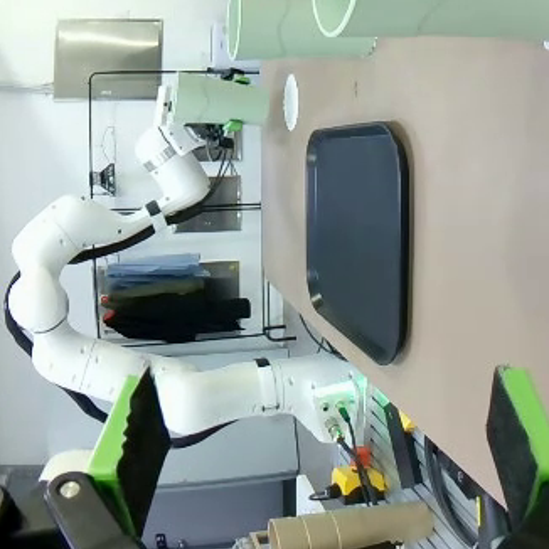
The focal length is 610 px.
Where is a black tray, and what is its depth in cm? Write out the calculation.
Location: (356, 164)
Opposite edges: (357, 125), (357, 346)
Apparent size = 346 − 125 = 221 px
Real size ≈ 26.2 cm
Distance = focal length × real size / apparent size = 610 × 26.2 / 221 = 72.3 cm
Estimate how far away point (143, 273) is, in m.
4.253
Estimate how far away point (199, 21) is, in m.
4.405
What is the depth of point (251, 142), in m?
4.540
